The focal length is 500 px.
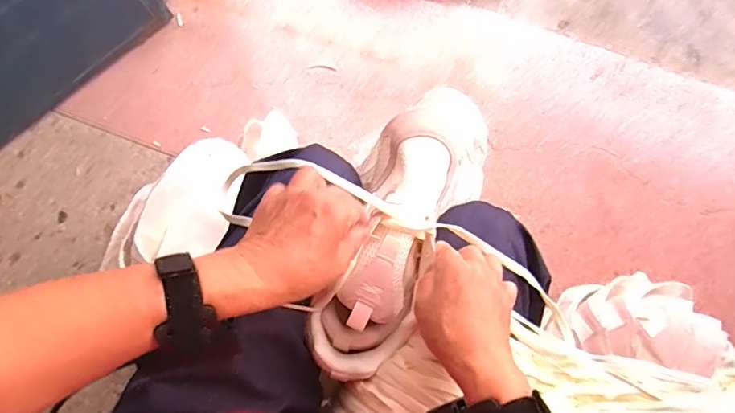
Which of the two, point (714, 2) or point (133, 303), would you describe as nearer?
point (133, 303)

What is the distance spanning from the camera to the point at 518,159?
3.042 ft

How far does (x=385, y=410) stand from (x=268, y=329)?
117mm

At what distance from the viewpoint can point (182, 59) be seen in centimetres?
97.8

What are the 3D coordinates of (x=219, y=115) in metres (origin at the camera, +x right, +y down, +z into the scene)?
(-0.285, -0.175, 0.952)

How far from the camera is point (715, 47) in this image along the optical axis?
1.00 m

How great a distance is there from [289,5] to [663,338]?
885mm

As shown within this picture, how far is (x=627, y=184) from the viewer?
0.91 meters

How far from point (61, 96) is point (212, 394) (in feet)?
2.59

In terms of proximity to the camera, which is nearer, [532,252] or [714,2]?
[532,252]

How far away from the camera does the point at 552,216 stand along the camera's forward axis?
90.2 cm

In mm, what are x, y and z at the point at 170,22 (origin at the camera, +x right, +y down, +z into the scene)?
(-394, -368, 989)

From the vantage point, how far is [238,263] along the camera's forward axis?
31.6 centimetres

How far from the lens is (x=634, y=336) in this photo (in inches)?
27.31

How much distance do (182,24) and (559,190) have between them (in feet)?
2.63

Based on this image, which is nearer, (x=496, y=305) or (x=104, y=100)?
(x=496, y=305)

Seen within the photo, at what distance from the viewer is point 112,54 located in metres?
0.95

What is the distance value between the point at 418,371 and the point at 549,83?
0.73 metres

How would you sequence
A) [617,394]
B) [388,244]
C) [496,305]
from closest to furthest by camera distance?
[496,305] < [388,244] < [617,394]

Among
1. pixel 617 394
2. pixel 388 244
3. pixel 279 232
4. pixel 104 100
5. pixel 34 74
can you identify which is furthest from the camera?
pixel 104 100

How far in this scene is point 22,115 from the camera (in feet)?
3.00

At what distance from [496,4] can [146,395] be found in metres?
0.95

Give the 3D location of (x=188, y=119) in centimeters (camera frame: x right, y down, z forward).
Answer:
(-34.5, -16.8, 95.4)
